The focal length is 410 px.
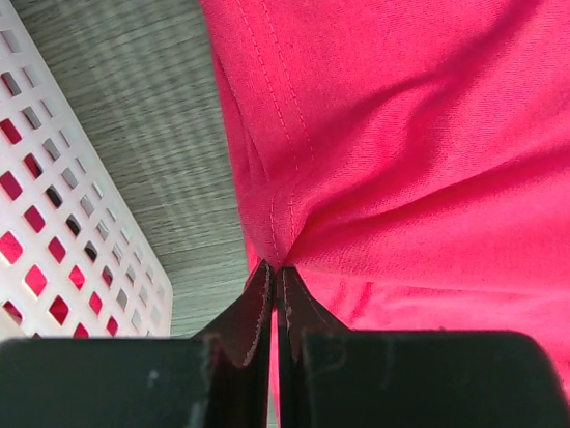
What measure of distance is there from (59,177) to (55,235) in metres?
0.022

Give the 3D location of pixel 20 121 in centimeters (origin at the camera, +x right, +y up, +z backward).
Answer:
(-7.5, 2.6, -11.5)

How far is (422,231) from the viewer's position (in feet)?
0.503

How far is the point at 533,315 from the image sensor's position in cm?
18.5

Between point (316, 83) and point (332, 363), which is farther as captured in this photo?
point (316, 83)

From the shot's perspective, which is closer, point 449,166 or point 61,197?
point 61,197

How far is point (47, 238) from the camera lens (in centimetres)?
10.8

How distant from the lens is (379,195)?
15.1 centimetres

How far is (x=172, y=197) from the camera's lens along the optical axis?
0.574 ft

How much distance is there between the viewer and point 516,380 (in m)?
0.032

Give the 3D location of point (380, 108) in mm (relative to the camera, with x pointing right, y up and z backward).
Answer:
(33, 37, -141)

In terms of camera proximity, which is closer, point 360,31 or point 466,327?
point 360,31

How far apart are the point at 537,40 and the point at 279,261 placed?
11.3 centimetres

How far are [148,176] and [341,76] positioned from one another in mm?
88

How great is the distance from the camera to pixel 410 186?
0.147 m

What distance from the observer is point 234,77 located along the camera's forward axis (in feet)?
0.461

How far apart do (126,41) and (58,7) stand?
0.025m

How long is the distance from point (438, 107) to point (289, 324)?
0.310 ft

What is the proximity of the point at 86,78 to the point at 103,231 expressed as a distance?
0.058 meters

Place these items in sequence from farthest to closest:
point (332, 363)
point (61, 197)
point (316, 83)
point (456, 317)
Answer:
point (456, 317) > point (316, 83) > point (61, 197) > point (332, 363)

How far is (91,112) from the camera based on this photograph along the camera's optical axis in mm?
158

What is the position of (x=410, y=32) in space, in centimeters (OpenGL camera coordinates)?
(4.1, 5.9, -13.1)

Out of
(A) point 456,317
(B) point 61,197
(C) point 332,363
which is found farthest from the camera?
(A) point 456,317
